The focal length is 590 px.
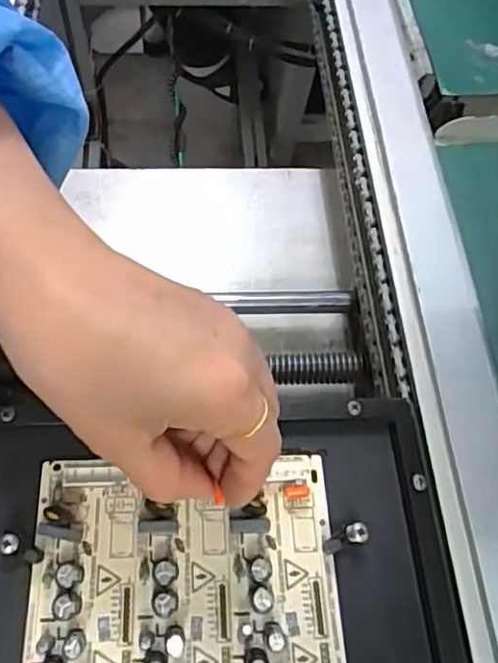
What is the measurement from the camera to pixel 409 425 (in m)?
0.313

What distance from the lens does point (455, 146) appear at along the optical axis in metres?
0.398

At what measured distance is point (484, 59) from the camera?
0.431 meters

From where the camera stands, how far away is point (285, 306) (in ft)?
1.394

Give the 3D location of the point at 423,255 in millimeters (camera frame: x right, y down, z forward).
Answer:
(101, -48, 355)

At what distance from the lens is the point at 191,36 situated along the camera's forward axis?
32.23 inches

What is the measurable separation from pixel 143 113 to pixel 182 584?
1093 millimetres

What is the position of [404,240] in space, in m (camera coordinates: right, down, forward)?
(0.092, -0.057, 0.360)

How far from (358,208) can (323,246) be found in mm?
95

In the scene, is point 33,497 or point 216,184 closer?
point 33,497

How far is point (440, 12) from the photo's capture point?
44.8cm

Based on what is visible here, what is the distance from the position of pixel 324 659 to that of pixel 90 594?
105 mm

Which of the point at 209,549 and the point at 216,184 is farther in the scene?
the point at 216,184

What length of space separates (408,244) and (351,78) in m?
0.137

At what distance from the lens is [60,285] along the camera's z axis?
0.678 feet

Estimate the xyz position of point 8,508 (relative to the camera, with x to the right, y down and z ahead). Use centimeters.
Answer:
(-11.5, 8.1, 29.3)

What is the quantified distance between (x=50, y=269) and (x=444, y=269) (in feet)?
0.774

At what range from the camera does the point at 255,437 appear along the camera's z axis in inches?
8.91

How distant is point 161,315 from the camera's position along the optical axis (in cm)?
20.8

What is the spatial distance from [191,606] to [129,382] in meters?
0.132
